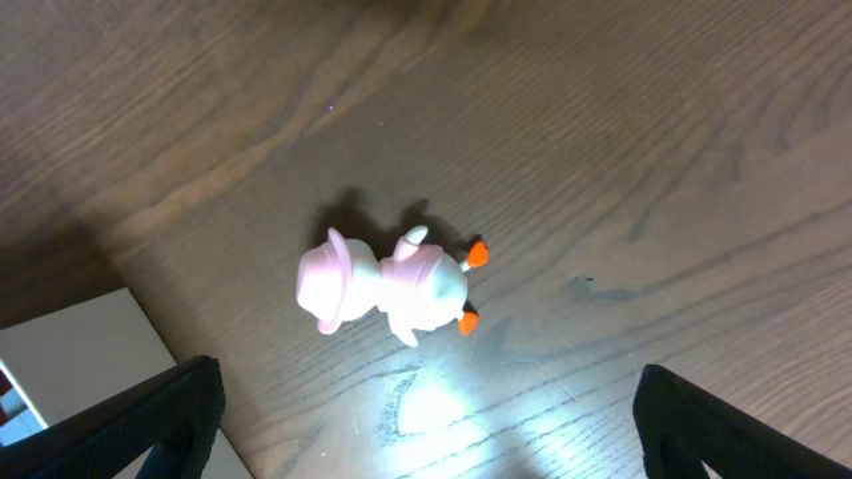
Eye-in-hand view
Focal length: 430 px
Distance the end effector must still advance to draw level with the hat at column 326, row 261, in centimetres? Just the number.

15.5

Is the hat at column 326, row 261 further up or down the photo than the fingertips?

Up

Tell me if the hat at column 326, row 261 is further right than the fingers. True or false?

False

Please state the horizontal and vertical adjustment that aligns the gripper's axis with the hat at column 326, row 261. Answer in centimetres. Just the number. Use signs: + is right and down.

(-5.7, 4.8)

